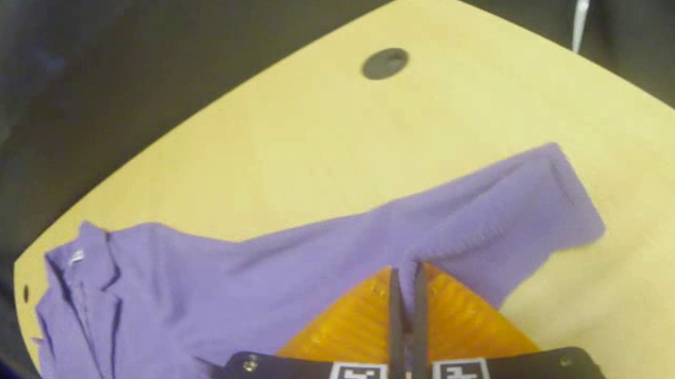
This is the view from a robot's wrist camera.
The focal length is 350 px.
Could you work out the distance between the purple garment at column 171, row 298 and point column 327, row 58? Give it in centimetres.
35.6cm
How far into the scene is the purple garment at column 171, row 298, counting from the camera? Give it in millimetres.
263mm
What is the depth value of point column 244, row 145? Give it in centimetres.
35.5cm
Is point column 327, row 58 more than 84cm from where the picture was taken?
No
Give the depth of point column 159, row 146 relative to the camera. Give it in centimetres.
43.8cm
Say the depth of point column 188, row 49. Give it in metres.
0.391m
